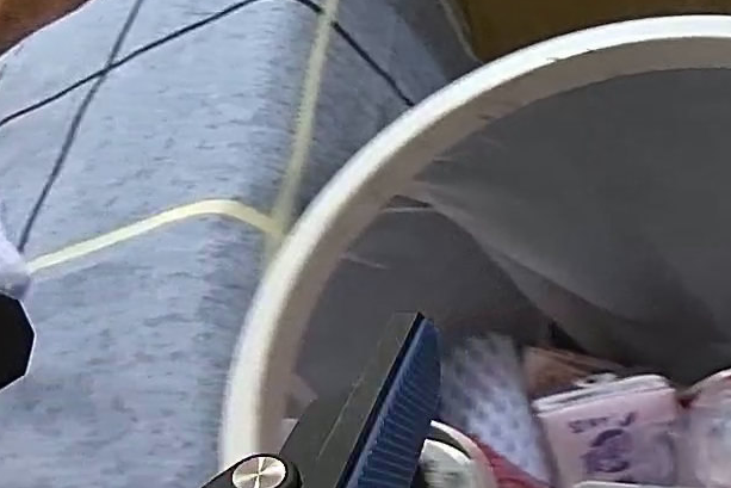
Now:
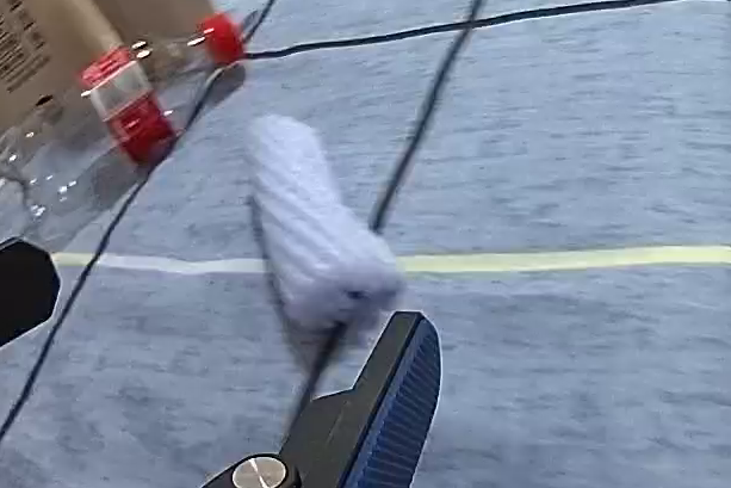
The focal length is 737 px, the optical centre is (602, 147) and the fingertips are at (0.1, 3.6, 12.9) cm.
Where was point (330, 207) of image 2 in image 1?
out of view
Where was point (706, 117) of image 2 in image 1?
[227, 101]
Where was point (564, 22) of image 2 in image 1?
[164, 49]
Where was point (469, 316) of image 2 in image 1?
[57, 292]
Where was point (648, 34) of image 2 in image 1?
[212, 42]
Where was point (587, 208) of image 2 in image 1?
[134, 194]
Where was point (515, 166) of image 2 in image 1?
[102, 174]
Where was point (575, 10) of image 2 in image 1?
[173, 36]
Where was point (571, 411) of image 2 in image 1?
[99, 344]
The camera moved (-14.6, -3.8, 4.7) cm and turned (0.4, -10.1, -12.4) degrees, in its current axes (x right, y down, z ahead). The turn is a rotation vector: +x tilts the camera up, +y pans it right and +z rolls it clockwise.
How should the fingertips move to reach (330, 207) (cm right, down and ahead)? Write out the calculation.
Same point in image 1: out of view, so can't triangulate
Estimated depth ≈ 25.0 cm
Right of the camera ≈ -9.7 cm
Down from the camera ≈ 2.1 cm
Offset = (right, down, depth) - fingertips = (-9.7, 2.1, 25.0) - (0.1, 3.6, 12.9) = (-9.8, -1.5, 12.1) cm
Would closing now pinch that exact spot? no
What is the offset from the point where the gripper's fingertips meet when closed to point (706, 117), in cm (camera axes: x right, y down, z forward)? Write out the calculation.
Same point in image 1: (227, 101)
Lens distortion: too large to triangulate
Estimated depth ≈ 28.0 cm
Right of the camera = (x - centre x) * depth / focal length = (706 - 602) * 28.0 / 737 = 4.0 cm
Down from the camera = (y - centre y) * depth / focal length = (117 - 147) * 28.0 / 737 = -1.1 cm
Offset = (right, down, depth) - fingertips = (4.0, -1.1, 28.0) - (0.1, 3.6, 12.9) = (3.9, -4.7, 15.1) cm
Would closing now pinch that exact spot? no
